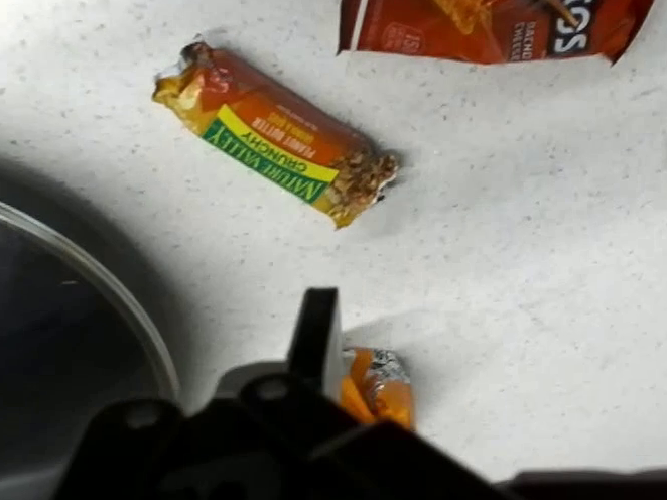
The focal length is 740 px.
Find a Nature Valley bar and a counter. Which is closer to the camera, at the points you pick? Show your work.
Nature Valley bar: pixel (278, 139), depth ≈ 35.7 cm
Counter: pixel (545, 208), depth ≈ 43.1 cm
Depths: 35.7 < 43.1
Closer: Nature Valley bar
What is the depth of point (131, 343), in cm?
39.9
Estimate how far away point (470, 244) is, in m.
0.437
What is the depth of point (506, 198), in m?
0.424
